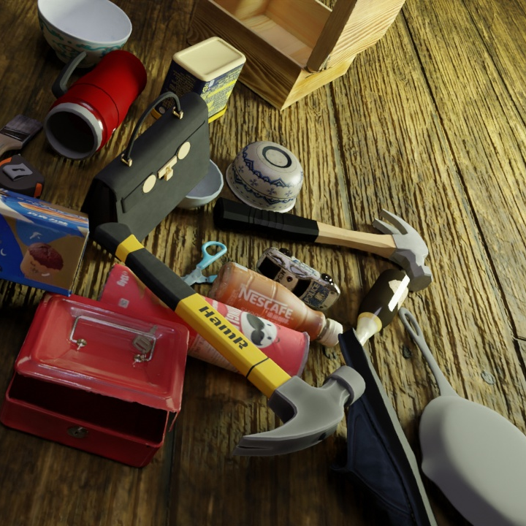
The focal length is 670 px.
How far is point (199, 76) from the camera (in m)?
1.000
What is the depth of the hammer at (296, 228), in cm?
96.0
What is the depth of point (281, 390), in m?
0.654
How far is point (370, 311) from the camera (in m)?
0.848
